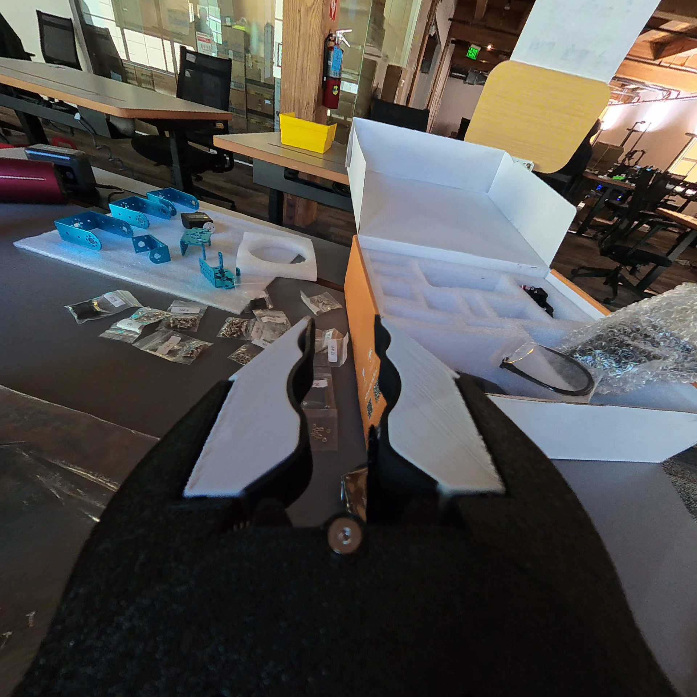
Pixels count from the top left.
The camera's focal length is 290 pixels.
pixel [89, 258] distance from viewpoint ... 0.39m
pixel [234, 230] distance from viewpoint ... 0.54m
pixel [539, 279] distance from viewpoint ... 0.48m
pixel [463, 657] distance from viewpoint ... 0.04m
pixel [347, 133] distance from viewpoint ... 3.67m
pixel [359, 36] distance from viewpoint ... 2.97m
